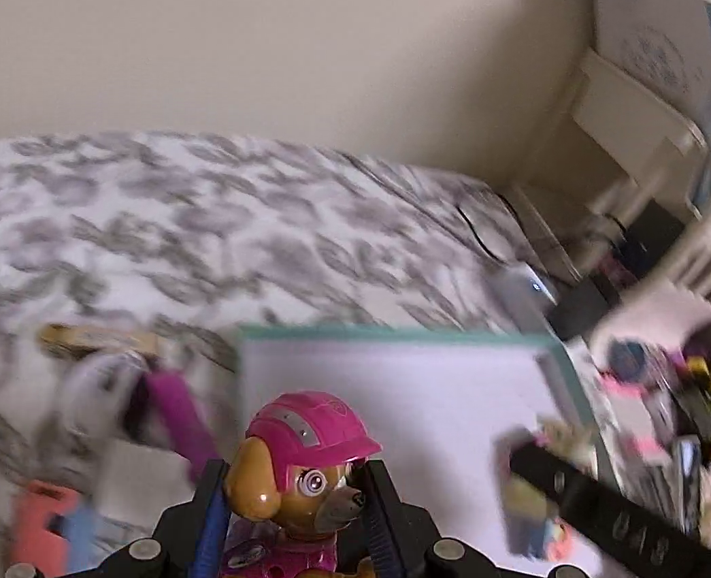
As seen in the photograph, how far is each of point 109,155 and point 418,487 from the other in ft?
1.387

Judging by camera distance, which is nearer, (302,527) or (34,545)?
(302,527)

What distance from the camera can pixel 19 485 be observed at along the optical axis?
0.157 metres

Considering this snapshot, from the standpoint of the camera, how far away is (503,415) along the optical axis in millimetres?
316

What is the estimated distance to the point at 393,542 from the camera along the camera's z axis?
3.01 inches

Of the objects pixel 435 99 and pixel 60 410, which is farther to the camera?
pixel 435 99

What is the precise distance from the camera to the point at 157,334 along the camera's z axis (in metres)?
0.257

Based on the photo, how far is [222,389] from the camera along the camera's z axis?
249 millimetres

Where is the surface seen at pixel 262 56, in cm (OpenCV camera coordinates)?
(-9.6, -27.9, 43.1)

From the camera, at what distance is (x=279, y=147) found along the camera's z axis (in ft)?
1.556

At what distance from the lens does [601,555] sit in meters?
0.257

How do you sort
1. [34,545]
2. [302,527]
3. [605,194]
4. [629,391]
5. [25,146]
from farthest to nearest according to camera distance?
1. [605,194]
2. [629,391]
3. [25,146]
4. [34,545]
5. [302,527]

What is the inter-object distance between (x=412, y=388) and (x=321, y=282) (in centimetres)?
11.2

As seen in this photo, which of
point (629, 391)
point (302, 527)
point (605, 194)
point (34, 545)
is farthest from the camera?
point (605, 194)

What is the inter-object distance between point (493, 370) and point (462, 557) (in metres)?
0.292

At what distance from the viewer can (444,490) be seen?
253 millimetres

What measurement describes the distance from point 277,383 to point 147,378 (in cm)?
8.4

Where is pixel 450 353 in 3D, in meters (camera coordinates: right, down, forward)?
(0.078, 0.050, 0.330)

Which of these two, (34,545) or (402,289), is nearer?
(34,545)

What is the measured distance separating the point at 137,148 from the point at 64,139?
0.317ft

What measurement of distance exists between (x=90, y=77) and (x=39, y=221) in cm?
20.6

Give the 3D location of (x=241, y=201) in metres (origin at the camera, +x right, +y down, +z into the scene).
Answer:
(-0.104, -0.085, 0.380)

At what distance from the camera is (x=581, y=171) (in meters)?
0.672
